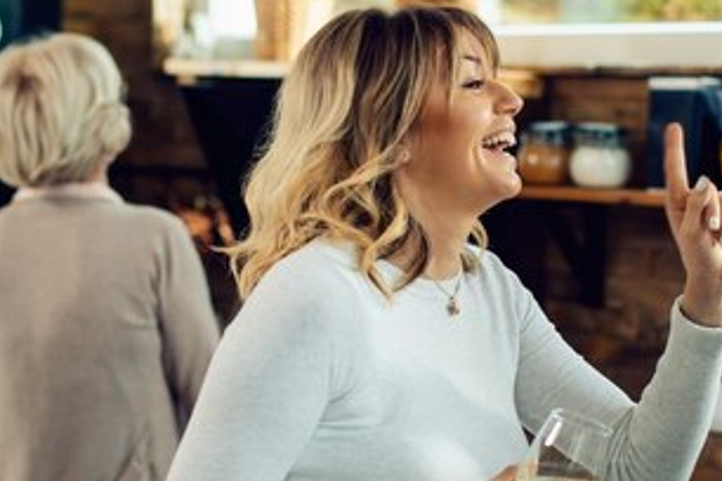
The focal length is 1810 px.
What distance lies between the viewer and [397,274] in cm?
172

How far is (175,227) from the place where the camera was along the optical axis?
9.02 ft

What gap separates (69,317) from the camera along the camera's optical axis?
8.86ft

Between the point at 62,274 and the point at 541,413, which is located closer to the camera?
the point at 541,413

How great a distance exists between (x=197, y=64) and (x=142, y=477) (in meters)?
1.28

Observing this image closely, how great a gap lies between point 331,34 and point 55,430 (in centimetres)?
116

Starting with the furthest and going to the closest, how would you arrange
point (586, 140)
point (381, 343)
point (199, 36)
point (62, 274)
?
1. point (199, 36)
2. point (586, 140)
3. point (62, 274)
4. point (381, 343)

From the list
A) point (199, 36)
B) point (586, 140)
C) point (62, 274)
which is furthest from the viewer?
point (199, 36)

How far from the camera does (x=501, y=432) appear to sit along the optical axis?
1.75 metres

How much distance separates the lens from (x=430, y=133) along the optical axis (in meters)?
1.74

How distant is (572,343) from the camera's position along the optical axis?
3456mm

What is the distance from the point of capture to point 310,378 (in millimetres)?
1592

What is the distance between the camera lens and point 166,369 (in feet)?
9.12

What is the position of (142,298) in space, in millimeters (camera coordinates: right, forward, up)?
(-325, 2717, -87)

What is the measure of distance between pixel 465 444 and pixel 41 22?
246 centimetres

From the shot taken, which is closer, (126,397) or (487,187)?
(487,187)

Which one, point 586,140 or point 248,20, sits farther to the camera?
point 248,20

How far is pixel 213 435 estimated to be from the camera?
1.57 metres

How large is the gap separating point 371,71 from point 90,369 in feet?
3.65

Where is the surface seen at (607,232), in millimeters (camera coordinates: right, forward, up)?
(469, 3421, 16)

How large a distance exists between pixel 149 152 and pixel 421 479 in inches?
98.2

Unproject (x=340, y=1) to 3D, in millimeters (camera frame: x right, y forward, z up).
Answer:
(-42, 3919, 516)

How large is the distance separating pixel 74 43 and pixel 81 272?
0.41m
